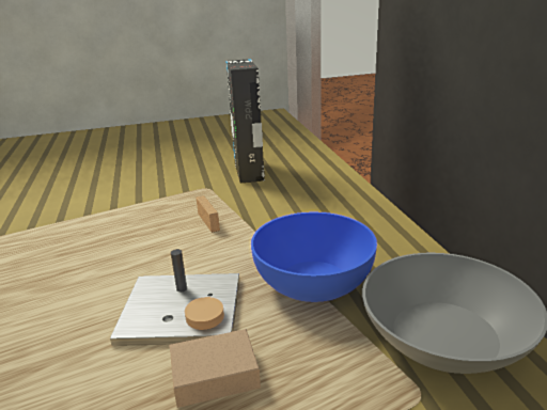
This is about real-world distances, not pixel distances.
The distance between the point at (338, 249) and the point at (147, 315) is 19.7 cm.
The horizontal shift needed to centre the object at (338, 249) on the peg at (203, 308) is 11.3 cm.
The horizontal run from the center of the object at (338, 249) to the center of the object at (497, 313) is 13.0 cm.
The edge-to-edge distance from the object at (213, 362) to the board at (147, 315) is 0.9 cm.
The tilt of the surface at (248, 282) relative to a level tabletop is 0 deg.
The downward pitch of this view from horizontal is 26 deg.
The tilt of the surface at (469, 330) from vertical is 90 deg.
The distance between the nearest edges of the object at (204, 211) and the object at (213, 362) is 20.1 cm.
